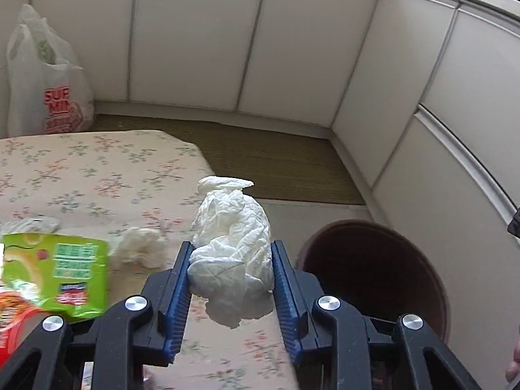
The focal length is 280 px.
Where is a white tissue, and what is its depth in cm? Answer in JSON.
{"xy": [230, 267], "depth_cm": 9.8}
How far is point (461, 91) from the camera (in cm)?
45.8
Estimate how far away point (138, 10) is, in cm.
73.7
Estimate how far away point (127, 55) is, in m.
0.84
